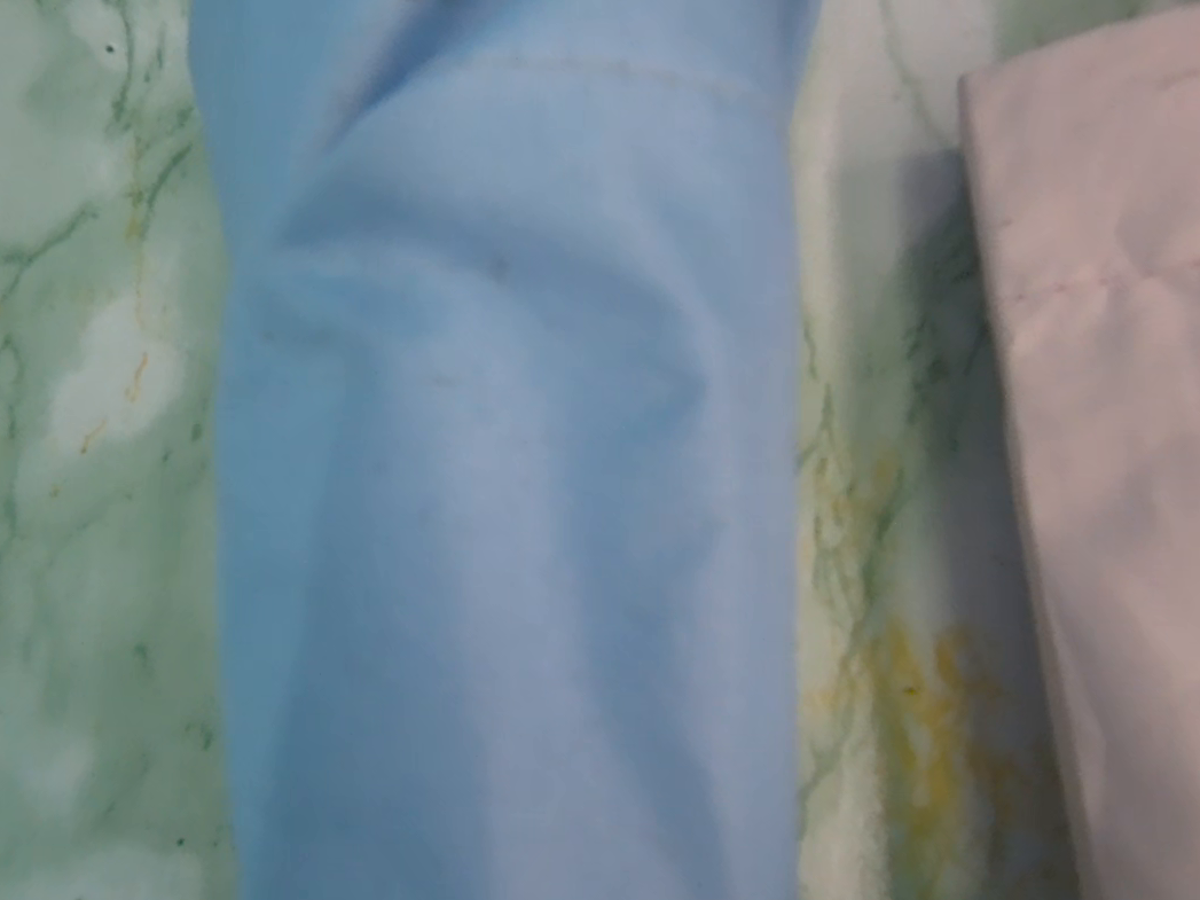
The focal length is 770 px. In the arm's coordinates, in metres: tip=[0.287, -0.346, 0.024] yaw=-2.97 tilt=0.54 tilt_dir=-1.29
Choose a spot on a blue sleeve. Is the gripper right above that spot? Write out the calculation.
Blue sleeve: pixel (500, 20)
Going straight down, the gripper lands at: (515, 862)
Offset right in the picture ≈ 0.002 m
Offset up in the picture ≈ 0.083 m
Picture right, in the arm's axes = (cos(yaw), sin(yaw)) = (cos(-2.97), sin(-2.97)) = (-0.985, -0.171)
Picture up, in the arm's axes = (-sin(yaw), cos(yaw)) = (0.171, -0.985)
Move = offset right · picture right + offset up · picture up = 0.002 · (-0.985, -0.171) + 0.083 · (0.171, -0.985) = (0.012, -0.082) m
Target = tip + move = (0.287, -0.346) + (0.012, -0.082) = (0.299, -0.428) m
Distance to move = √(0.012² + (-0.082)²) = 0.083 m
Lined up (within 0.02 m)? 0.083 ≥ 0.02, so no
